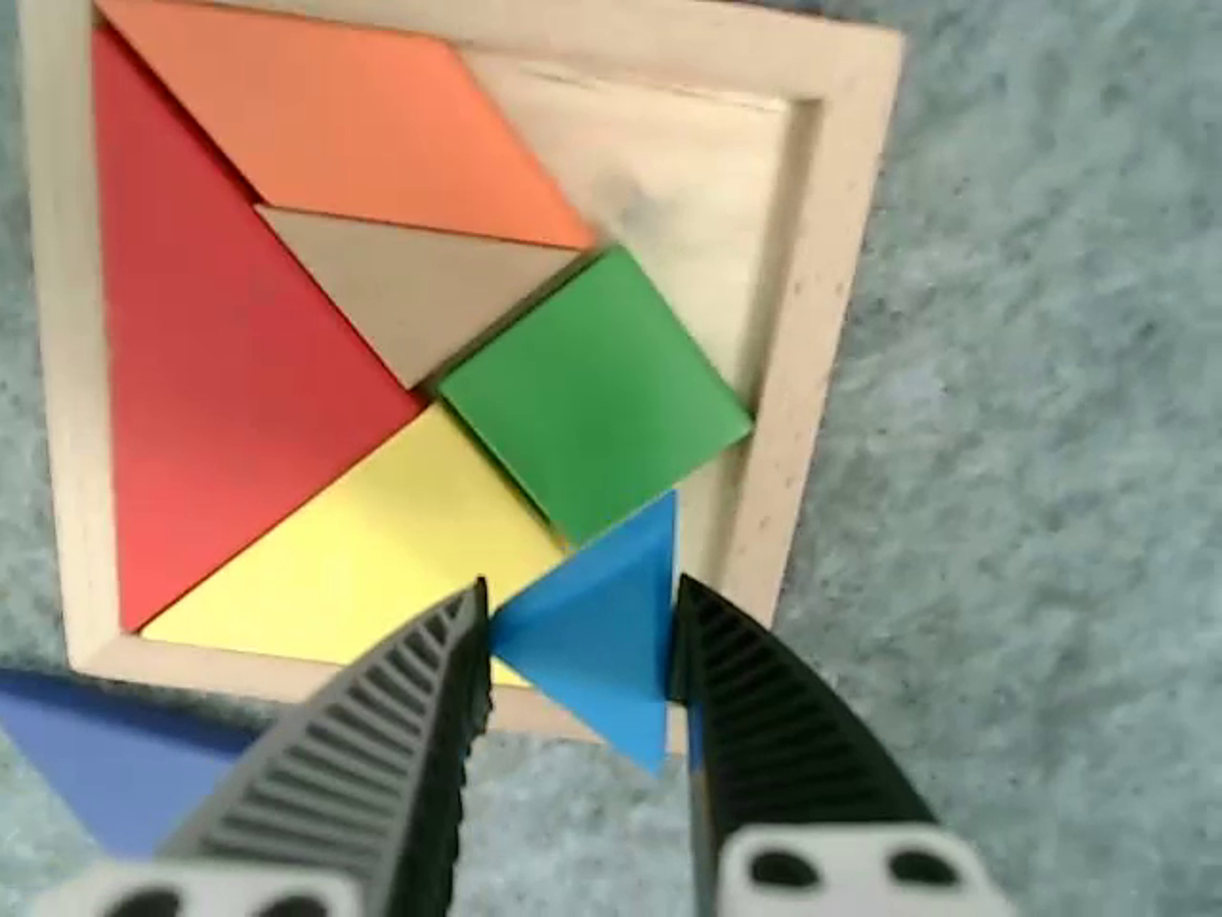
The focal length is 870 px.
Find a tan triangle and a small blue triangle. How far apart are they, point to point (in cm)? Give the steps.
Tan triangle: at (413, 287), depth ≈ 12.1 cm
Small blue triangle: at (602, 614), depth ≈ 11.1 cm
Gap across the image ≈ 5.1 cm
Depth gap = 12.1 − 11.1 = 1.0 cm
Straight-line distance = √(gap across the image² + depth gap²) = √(5.1² + 1.0²) = 5.2 cm
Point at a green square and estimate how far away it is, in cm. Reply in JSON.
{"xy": [590, 390], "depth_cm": 12.4}
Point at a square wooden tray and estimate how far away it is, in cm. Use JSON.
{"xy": [841, 287], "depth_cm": 11.9}
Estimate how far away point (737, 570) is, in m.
0.138
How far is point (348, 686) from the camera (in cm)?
9.6
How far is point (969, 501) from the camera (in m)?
0.142
